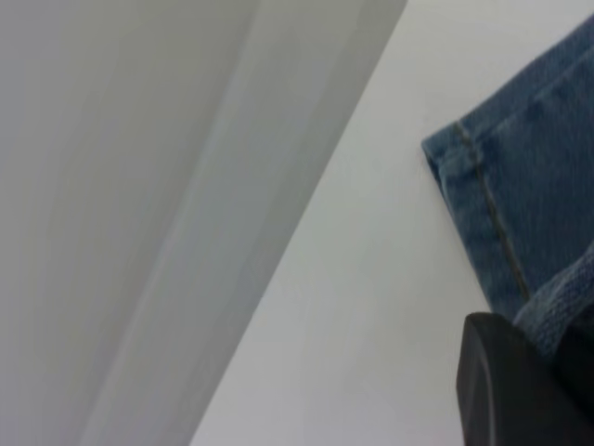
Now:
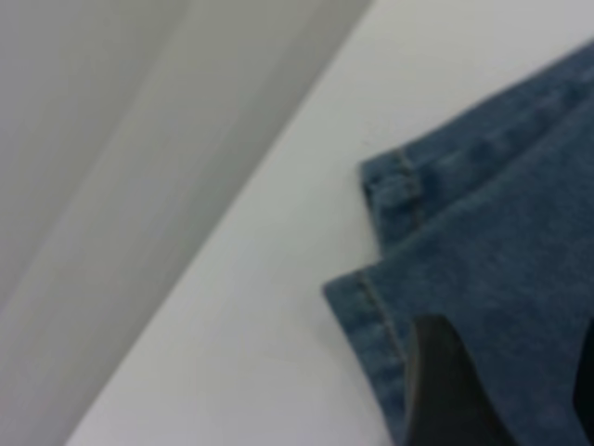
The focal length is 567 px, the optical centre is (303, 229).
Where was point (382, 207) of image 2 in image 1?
[449, 177]
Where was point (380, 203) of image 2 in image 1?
[447, 174]
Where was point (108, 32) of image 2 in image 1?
[191, 69]
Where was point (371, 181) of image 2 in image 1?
[436, 155]
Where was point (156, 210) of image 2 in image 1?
[251, 214]
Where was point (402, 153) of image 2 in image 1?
[461, 125]
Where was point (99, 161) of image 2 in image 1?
[199, 179]
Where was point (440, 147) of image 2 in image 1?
[495, 114]
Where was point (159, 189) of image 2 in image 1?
[251, 195]
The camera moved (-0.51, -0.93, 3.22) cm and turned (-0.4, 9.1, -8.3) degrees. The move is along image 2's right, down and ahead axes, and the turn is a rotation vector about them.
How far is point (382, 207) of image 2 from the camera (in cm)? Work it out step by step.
Match in image 1: (449, 177)
Lens distortion: small
Without the rotation = (449, 177) rotated by (0.4, -9.1, 8.3) degrees = (362, 189)
Parallax in x = 362 - 382 = -20 px
Pixels from centre = 362 - 303 = 59 px
Depth = (focal length * move right - pixels from centre * move ahead) / parallax = (567 * (-0.51) - 59 * 3.22) / (-20) = (-289.17 - 189.98) / (-20) = -479.15 / (-20) = 24.0 cm
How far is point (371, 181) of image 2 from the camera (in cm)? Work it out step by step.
Match in image 1: (436, 155)
Lens distortion: small
Without the rotation = (436, 155) rotated by (0.4, -9.1, 8.3) degrees = (353, 166)
Parallax in x = 353 - 371 = -18 px
Pixels from centre = 353 - 303 = 50 px
Depth = (focal length * move right - pixels from centre * move ahead) / parallax = (567 * (-0.51) - 50 * 3.22) / (-18) = (-289.17 - 161) / (-18) = -450.17 / (-18) = 25.0 cm
